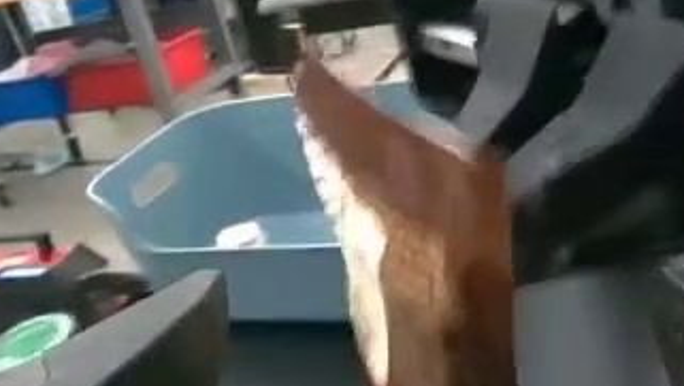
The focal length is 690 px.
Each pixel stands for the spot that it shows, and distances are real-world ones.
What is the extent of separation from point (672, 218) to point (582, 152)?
32 mm

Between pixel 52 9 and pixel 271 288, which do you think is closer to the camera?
pixel 271 288

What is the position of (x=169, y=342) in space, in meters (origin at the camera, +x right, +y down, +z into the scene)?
(-0.021, 0.018, 0.085)

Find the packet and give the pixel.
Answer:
(429, 299)

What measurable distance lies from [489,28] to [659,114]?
5.4 centimetres

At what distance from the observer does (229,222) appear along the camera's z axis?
641 millimetres

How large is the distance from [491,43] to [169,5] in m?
3.506

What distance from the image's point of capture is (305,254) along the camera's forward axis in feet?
1.462

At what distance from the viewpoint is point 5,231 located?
3353mm

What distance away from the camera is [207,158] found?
0.625 metres

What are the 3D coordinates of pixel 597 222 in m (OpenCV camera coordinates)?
(0.056, 0.006, 0.147)

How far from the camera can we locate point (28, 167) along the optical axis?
4013 mm

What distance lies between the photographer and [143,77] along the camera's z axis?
3112mm

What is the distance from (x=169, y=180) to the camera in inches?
23.50

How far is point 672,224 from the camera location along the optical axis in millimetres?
155

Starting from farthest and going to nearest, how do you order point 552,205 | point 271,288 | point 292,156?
point 292,156 → point 271,288 → point 552,205

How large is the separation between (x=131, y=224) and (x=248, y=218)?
15.1cm
